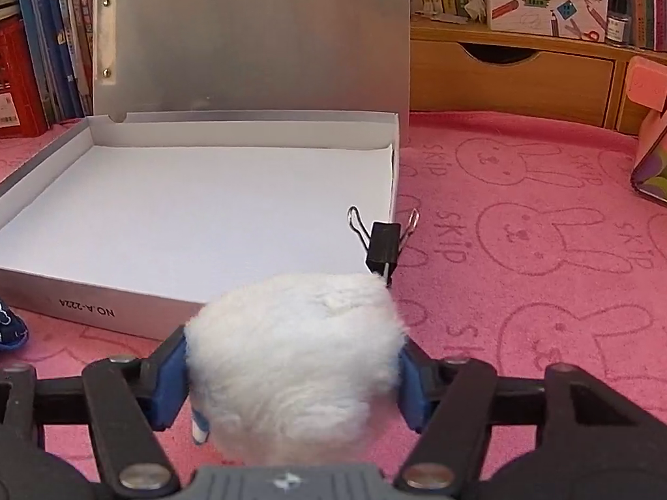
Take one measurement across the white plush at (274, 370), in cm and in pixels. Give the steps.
Physical size ~ 5.1 cm
Edge pixels: (189, 375), (397, 363)
Apparent size = sqrt((397 - 189)**2 + (375 - 363)**2) = 208 px
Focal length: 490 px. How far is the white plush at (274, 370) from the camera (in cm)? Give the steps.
Depth = focal length * physical size / apparent size = 490 * 5.1 / 208 = 12.0 cm
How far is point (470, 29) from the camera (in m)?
0.399
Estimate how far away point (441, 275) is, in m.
0.270
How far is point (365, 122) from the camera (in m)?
0.380
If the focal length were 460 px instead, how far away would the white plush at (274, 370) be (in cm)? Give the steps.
Depth = focal length * physical size / apparent size = 460 * 5.1 / 208 = 11.3 cm
